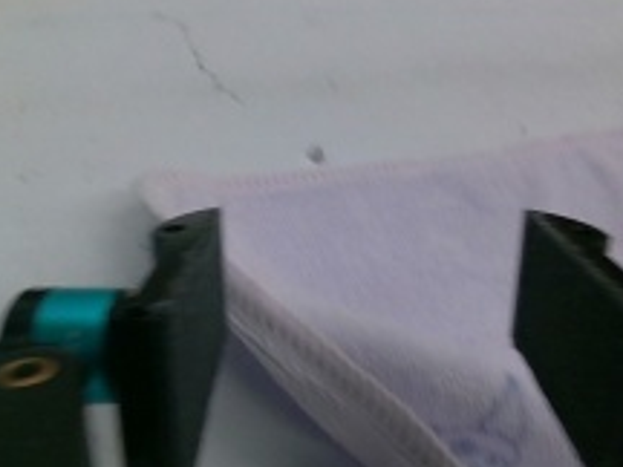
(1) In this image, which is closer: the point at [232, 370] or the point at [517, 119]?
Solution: point at [232, 370]
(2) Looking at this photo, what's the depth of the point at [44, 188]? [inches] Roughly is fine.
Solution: 6
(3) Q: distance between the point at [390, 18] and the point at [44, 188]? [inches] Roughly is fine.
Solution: 6
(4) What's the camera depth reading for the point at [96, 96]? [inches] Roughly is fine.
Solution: 7
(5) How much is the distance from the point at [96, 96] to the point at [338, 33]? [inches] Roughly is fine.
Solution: 4
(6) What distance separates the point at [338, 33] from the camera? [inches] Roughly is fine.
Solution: 9
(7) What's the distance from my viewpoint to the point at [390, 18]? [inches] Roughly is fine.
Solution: 9
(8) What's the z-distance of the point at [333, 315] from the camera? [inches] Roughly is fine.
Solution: 5
